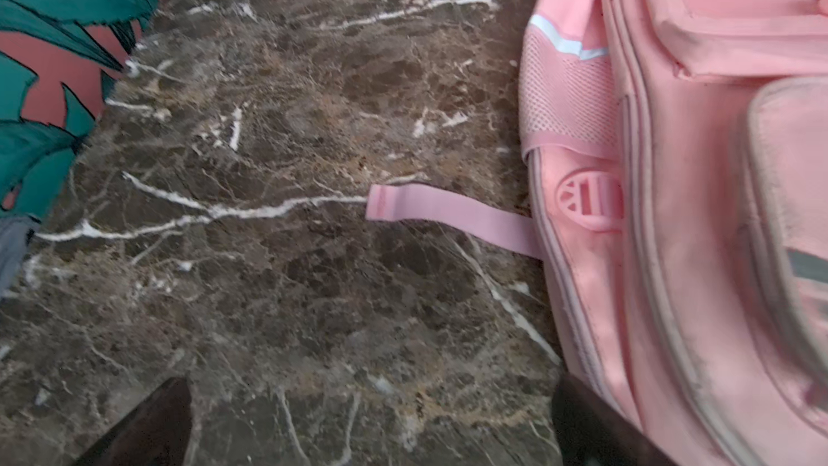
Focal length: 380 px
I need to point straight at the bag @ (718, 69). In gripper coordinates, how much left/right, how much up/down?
187 millimetres to the right, then 49 millimetres up
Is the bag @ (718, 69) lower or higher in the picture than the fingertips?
higher
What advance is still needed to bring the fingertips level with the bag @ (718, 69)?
137 millimetres
